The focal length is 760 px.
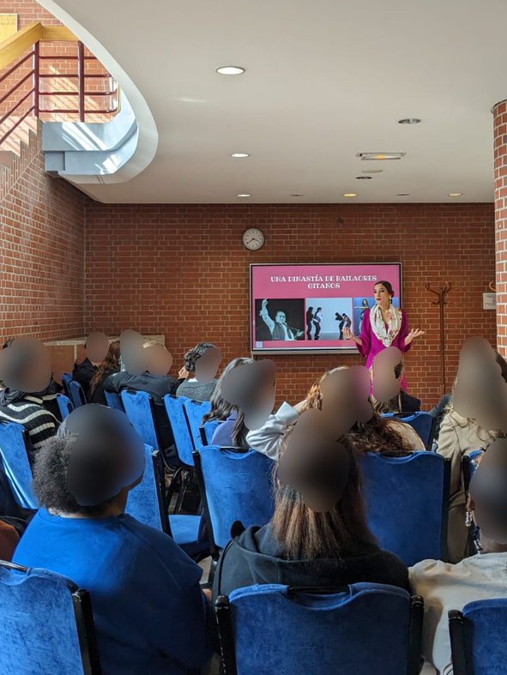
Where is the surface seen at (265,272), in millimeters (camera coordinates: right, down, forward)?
(164, -881, 10139)

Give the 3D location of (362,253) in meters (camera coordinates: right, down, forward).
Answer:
(1.49, -1.15, 10.22)

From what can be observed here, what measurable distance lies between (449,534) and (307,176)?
215 inches

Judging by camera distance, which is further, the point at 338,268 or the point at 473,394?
the point at 338,268

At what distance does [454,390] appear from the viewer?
3.39 metres

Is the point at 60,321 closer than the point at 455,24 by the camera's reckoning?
No

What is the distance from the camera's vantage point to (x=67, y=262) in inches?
354

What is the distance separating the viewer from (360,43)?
3893 mm

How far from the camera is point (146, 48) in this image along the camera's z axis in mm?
3991

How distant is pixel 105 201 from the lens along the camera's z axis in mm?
9694

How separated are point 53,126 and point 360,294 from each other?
15.3ft

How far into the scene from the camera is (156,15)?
3502 millimetres

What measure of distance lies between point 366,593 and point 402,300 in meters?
8.88

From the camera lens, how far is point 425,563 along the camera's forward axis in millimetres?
1803

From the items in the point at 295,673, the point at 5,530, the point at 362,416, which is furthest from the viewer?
the point at 362,416

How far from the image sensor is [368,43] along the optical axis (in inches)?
153

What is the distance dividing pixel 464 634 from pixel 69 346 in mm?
6455

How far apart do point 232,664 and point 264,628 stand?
0.40 feet

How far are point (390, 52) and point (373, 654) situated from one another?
11.0 feet

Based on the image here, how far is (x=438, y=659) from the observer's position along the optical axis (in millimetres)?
1706

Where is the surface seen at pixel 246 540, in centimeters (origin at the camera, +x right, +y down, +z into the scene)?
(-1, 49, 187)

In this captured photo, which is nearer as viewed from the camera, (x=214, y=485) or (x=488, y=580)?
(x=488, y=580)

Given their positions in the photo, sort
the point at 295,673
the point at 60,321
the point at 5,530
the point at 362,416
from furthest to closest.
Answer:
1. the point at 60,321
2. the point at 362,416
3. the point at 5,530
4. the point at 295,673
